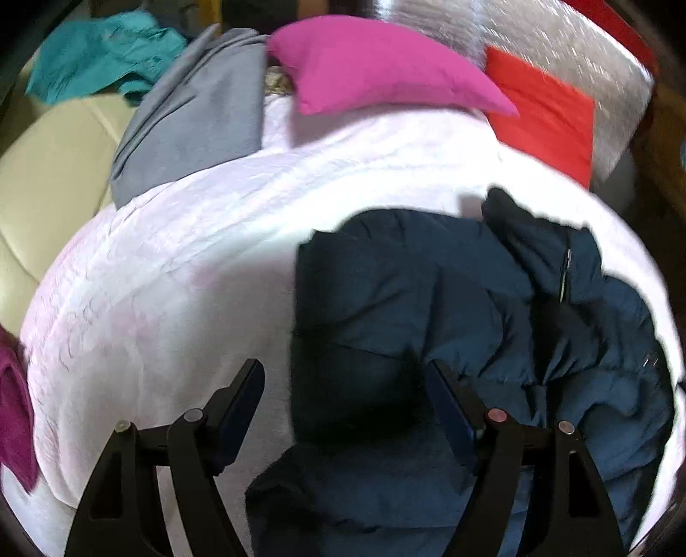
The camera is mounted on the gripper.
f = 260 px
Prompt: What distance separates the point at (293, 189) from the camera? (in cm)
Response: 28.1

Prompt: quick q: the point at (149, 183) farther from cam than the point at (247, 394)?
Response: Yes.

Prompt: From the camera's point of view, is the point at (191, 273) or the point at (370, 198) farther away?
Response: point at (370, 198)

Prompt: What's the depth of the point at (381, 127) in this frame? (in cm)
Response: 36.7

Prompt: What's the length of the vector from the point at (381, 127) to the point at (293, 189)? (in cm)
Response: 21.4

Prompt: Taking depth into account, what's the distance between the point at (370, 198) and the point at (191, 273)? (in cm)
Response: 19.9

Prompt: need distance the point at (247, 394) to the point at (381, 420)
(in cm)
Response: 7.1

